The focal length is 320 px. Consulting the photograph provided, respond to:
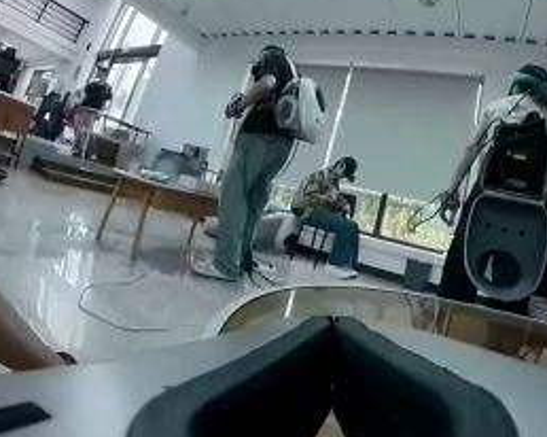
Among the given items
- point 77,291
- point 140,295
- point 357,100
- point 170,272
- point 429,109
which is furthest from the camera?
point 357,100

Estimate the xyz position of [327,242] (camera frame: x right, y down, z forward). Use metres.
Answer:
(0.588, 0.276, 3.526)

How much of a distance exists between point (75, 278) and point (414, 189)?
10.541 ft

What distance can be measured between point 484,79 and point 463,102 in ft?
1.201

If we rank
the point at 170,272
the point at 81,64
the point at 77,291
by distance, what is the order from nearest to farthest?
1. the point at 77,291
2. the point at 170,272
3. the point at 81,64

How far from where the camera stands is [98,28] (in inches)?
222.67

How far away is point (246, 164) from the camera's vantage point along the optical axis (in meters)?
1.855

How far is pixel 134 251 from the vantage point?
5.944 feet

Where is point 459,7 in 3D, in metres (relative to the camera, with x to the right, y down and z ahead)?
(1.829, -2.105, 2.427)

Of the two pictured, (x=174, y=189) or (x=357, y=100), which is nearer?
(x=174, y=189)

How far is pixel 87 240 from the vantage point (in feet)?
6.336

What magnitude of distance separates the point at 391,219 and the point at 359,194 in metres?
0.493

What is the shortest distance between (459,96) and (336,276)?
2.460m

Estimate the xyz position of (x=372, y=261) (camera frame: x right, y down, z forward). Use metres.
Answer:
(1.064, 0.498, 3.427)

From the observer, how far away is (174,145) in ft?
16.994

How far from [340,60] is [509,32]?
2.129 m

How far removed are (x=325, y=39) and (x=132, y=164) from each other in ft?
12.114

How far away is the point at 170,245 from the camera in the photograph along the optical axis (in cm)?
248.2

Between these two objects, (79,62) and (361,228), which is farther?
(79,62)

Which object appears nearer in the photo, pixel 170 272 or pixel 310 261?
pixel 170 272

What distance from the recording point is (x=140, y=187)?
1850mm

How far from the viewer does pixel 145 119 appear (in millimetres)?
5708

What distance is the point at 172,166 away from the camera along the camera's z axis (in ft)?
14.289
